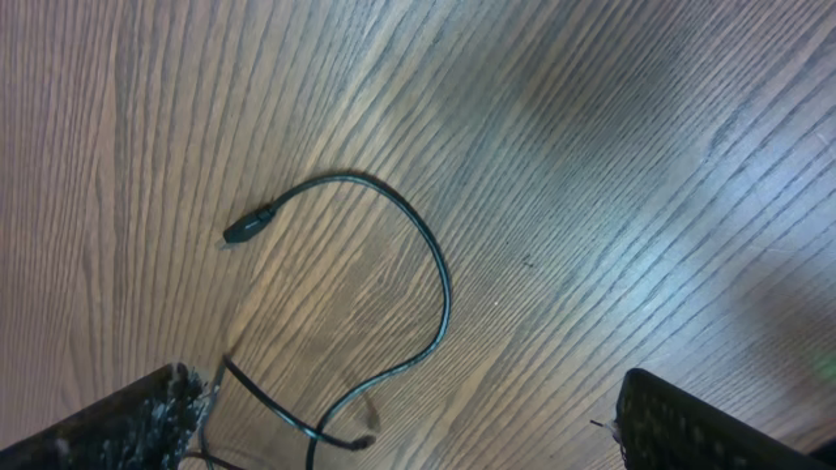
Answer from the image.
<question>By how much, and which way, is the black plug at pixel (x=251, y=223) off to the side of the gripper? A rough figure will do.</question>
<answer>11 cm to the left, approximately.</answer>
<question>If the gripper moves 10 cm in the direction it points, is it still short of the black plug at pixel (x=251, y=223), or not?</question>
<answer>yes</answer>
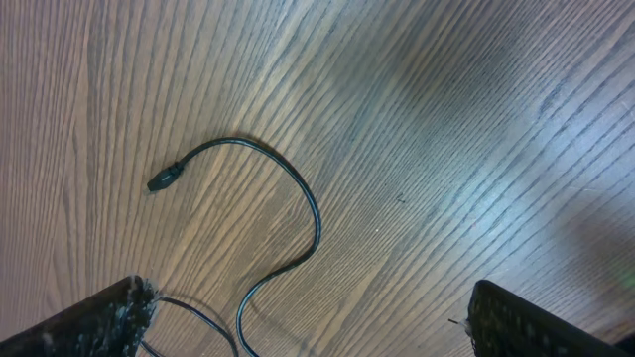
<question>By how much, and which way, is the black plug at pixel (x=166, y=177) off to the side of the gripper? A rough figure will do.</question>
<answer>13 cm to the left, approximately.</answer>
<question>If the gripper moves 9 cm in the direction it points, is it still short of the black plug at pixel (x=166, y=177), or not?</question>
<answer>yes</answer>
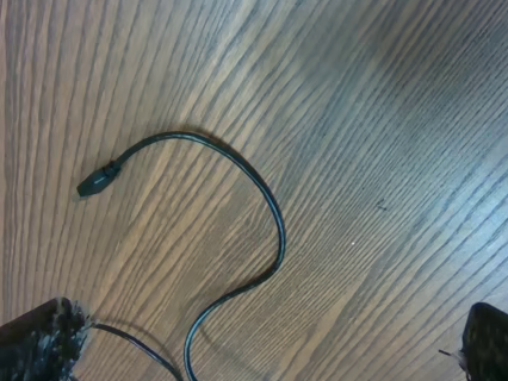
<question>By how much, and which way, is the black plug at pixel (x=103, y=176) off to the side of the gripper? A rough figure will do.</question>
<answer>13 cm to the left, approximately.</answer>
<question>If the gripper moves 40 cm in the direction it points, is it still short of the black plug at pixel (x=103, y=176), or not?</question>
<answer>no</answer>
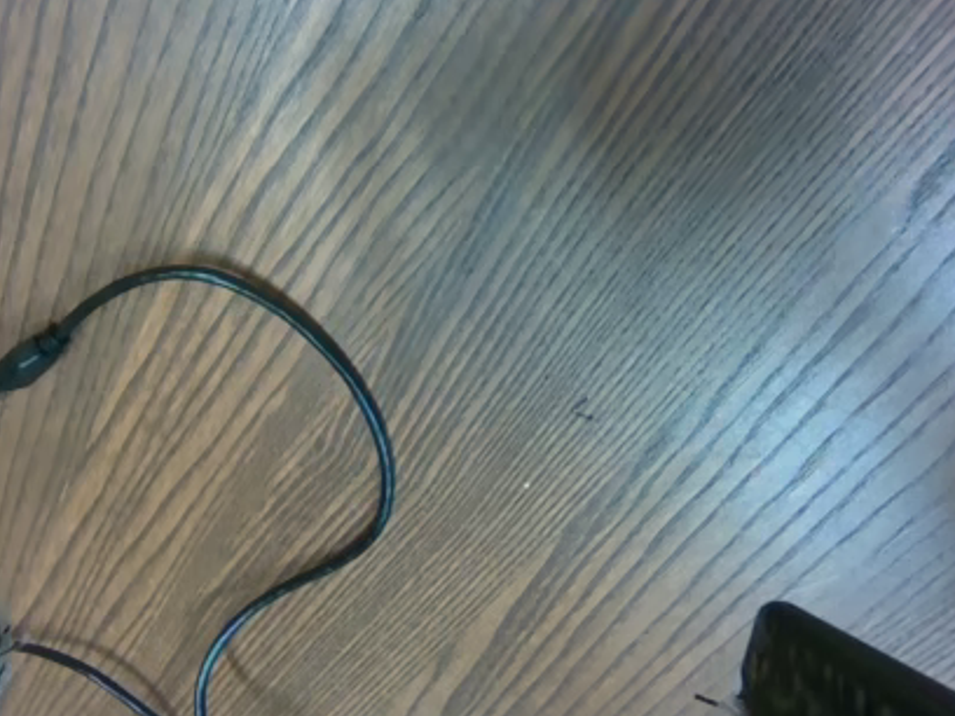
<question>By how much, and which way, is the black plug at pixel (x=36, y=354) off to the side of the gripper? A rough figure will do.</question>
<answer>13 cm to the left, approximately.</answer>
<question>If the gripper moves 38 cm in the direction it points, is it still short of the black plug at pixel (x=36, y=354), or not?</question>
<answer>no</answer>
